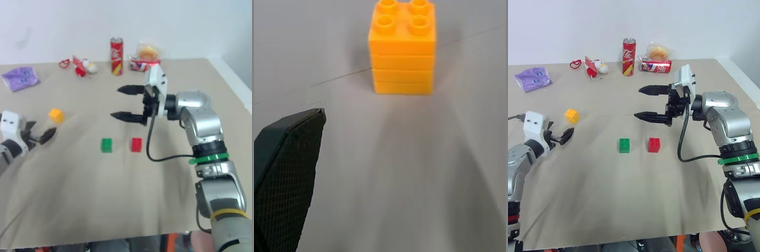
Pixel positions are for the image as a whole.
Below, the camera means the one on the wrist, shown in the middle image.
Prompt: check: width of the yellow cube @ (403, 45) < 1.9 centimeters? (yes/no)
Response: no

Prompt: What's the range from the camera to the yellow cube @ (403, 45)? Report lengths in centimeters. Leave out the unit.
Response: 14

